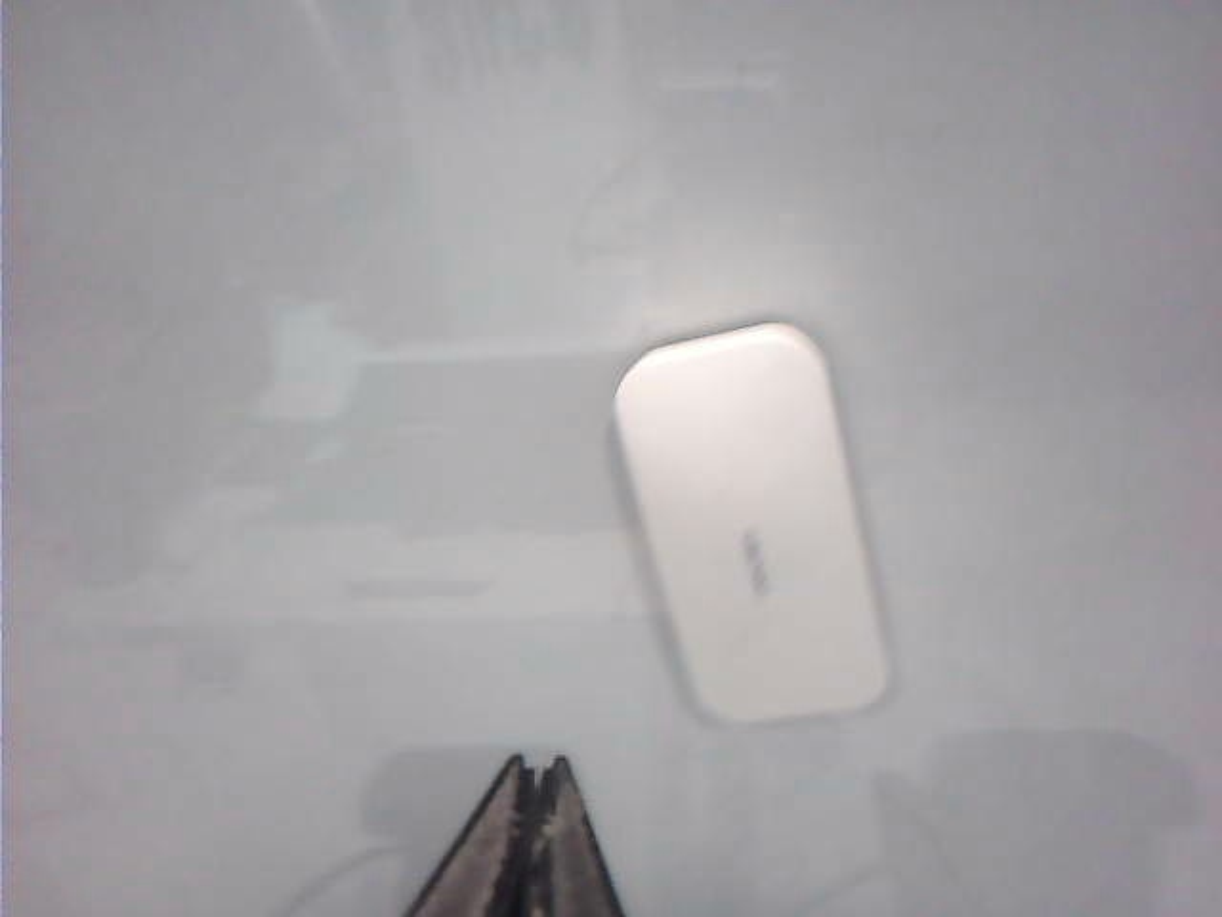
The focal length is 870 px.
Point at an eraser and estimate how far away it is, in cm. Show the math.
Position in the image: (753, 520)
Endpoints: (649, 552), (856, 505)
Span in the image = √((856 - 649)² + (552 - 505)²) = 212 px
Actual span ≈ 6.4 cm
Depth = focal length × actual span / span in the image = 870 × 6.4 / 212 = 26.3 cm
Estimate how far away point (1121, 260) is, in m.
0.234
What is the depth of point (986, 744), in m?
0.295
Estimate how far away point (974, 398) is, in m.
0.253
